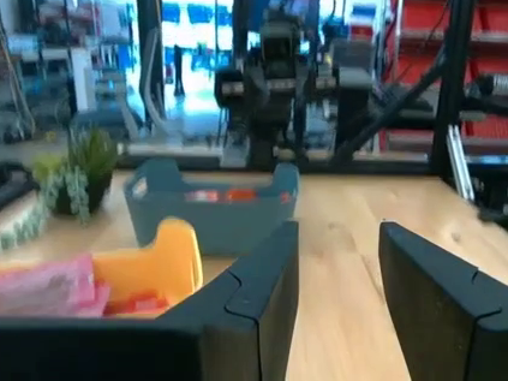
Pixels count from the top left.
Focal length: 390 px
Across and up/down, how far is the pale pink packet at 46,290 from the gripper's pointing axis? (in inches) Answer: Left: 9.0 in / down: 5.7 in
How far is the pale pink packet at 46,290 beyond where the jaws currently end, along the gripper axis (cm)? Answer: 16.5 cm
